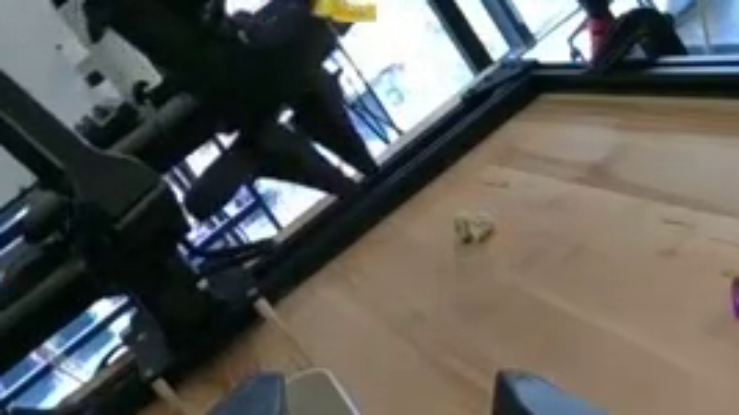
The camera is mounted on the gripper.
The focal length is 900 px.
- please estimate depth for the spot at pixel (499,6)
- Approx. 3.382m
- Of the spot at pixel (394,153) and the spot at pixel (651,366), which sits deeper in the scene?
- The spot at pixel (394,153)
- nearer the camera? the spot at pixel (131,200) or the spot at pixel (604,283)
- The spot at pixel (604,283)
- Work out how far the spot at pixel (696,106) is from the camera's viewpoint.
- Approx. 0.598m
